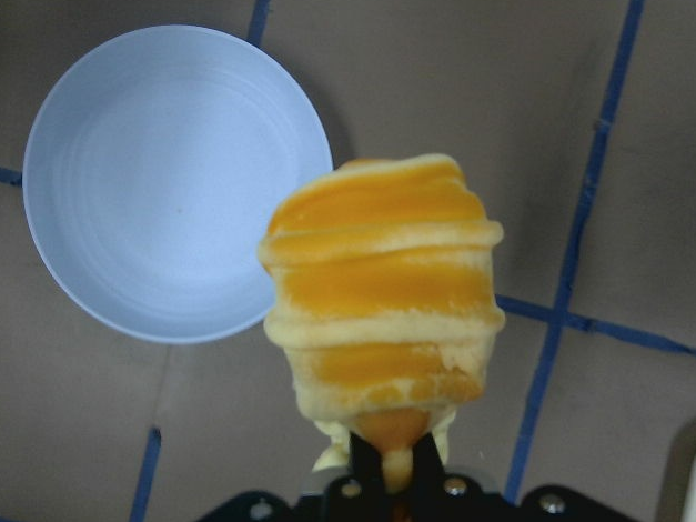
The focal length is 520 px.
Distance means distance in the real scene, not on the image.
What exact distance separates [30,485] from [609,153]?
46.5 cm

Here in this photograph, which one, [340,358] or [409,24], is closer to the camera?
[340,358]

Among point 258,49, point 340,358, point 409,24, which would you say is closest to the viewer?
point 340,358

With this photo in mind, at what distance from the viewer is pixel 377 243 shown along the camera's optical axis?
12.3cm

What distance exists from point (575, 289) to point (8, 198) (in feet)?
1.308

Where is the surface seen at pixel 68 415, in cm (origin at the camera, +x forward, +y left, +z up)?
(36.4, 19.7, -10.9)

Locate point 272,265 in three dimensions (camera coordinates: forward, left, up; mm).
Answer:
(132, 19, -1)

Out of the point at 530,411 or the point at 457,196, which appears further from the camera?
the point at 530,411

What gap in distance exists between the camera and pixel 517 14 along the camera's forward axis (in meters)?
0.346

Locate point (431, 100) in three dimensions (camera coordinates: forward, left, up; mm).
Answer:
(350, -56, 109)

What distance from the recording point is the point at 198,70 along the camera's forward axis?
34.4 cm

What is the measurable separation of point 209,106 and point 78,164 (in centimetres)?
9.7

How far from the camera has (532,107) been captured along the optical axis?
0.348m

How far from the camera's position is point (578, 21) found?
1.132ft

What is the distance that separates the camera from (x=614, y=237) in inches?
13.75

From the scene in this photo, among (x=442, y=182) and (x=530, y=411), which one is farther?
(x=530, y=411)

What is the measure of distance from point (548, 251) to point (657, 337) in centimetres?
9.5

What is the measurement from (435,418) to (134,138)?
1.003ft

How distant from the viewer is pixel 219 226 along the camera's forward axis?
0.354m

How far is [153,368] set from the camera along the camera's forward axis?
36.2 centimetres

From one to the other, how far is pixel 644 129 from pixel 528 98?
0.081 metres

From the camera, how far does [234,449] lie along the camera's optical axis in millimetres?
361

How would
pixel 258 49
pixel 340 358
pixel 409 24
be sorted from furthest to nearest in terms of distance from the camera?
pixel 409 24
pixel 258 49
pixel 340 358
